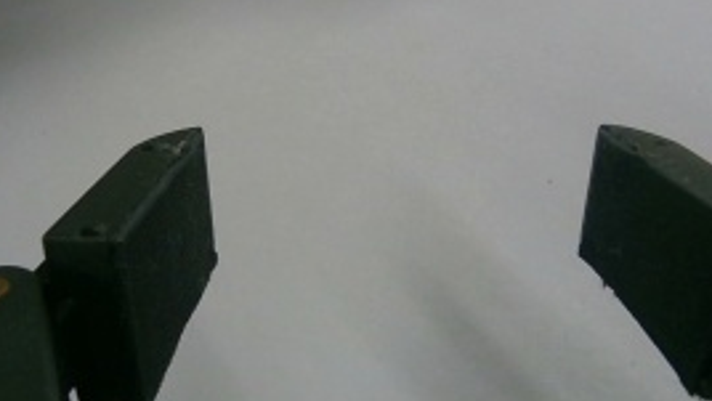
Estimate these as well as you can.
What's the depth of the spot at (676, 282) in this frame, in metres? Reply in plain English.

The camera is separated from the spot at (676, 282) by 0.084m.

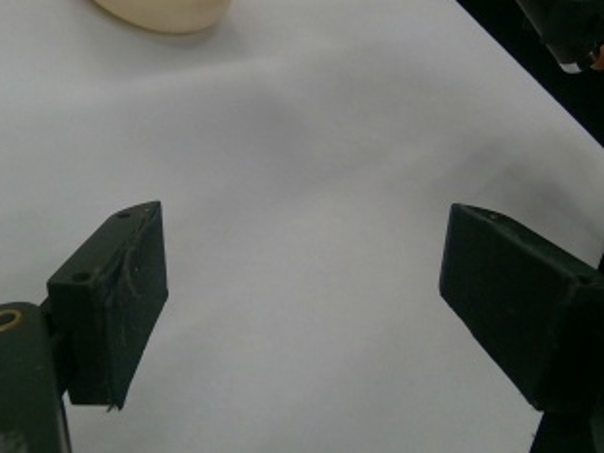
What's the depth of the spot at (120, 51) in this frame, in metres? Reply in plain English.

The camera is separated from the spot at (120, 51) by 0.221m.

